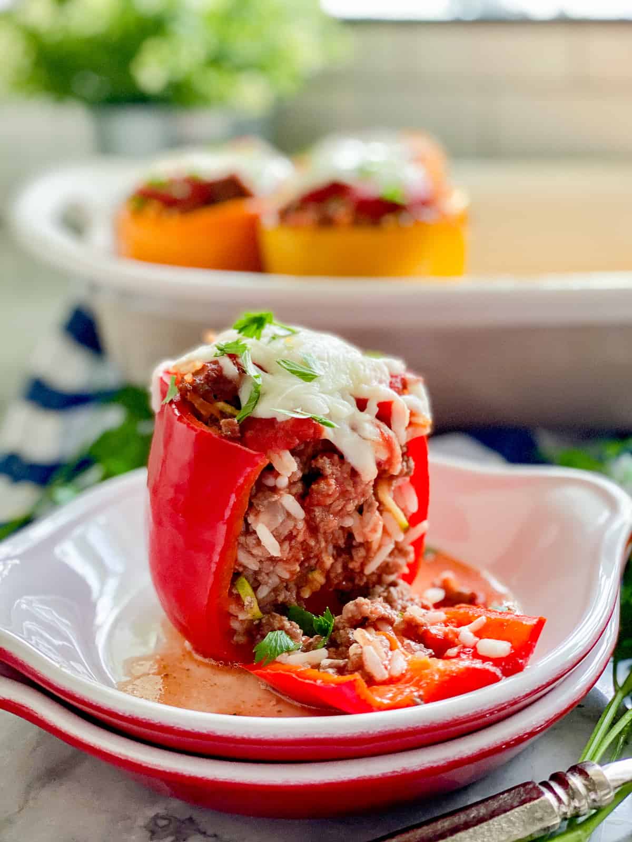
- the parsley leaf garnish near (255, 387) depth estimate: 44.9 centimetres
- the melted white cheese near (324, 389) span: 8.0 centimetres
